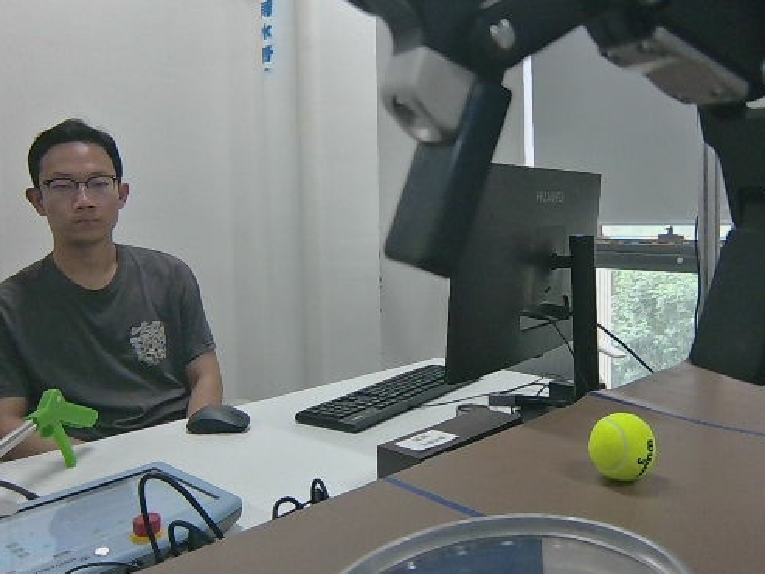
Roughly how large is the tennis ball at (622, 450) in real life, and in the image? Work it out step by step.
Real size ≈ 6.6 cm
Opposite edges: (622, 413), (622, 480)
Apparent size = 480 − 413 = 67 px
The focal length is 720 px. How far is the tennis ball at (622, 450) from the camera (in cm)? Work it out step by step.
Distance = focal length × real size / apparent size = 720 × 6.6 / 67 = 70.9 cm
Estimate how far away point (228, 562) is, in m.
0.583
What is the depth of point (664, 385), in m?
1.100
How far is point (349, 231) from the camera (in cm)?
243.8
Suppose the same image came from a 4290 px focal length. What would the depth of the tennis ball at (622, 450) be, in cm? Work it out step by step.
Distance = focal length × real size / apparent size = 4290 × 6.6 / 67 = 422.6 cm
